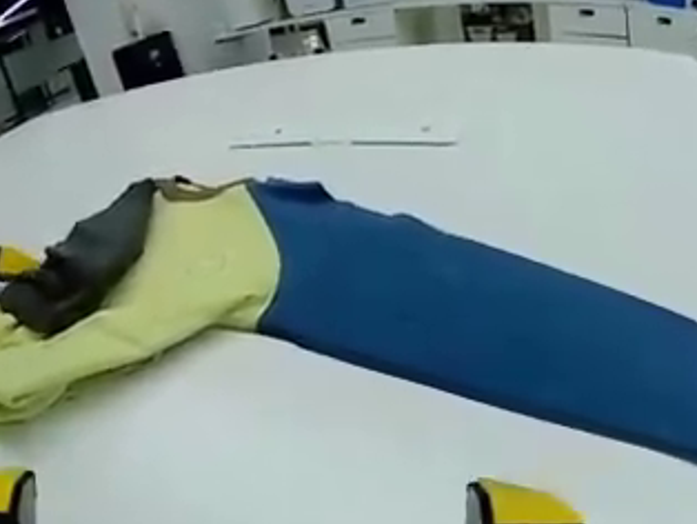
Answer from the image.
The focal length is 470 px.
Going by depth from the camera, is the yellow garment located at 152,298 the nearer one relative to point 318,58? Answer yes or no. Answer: Yes
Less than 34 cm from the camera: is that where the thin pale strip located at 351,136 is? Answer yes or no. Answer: No
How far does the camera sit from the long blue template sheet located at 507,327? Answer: 24.6 cm
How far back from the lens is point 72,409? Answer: 23.8 cm
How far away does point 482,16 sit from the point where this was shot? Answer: 402.6 cm
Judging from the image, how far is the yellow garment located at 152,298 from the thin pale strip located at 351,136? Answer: 33.1 cm
